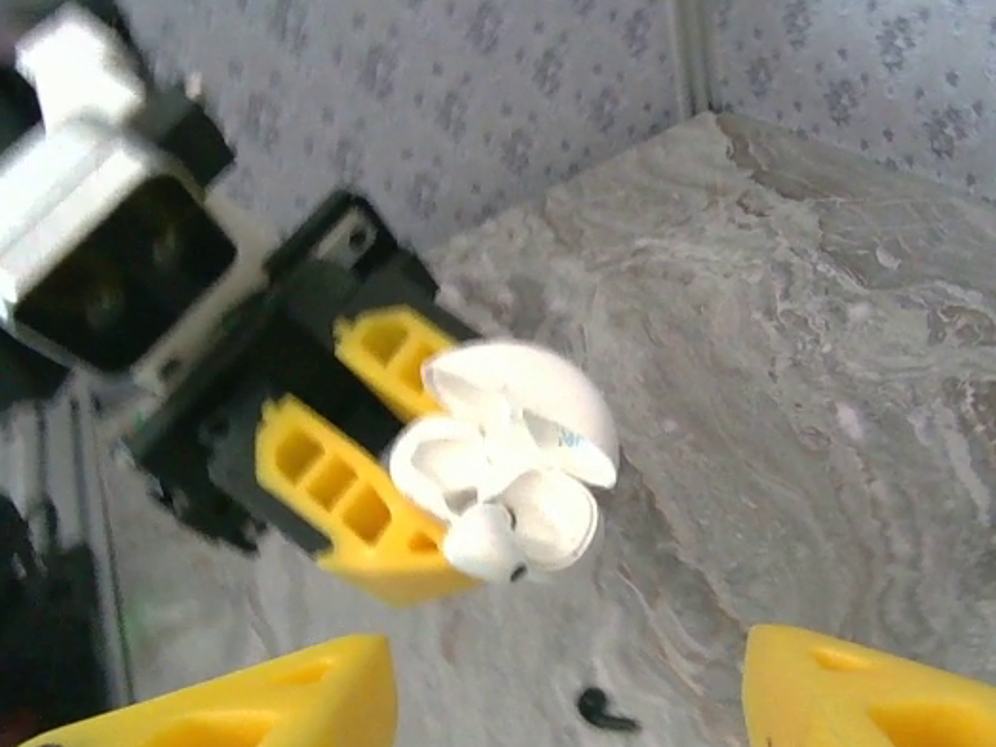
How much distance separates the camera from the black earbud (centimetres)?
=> 36.8
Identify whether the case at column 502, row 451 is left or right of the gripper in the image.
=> left
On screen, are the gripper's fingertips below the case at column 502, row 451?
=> yes
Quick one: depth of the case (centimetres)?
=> 15.7
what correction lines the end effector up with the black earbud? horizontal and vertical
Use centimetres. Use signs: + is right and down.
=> [+1.9, +23.0]
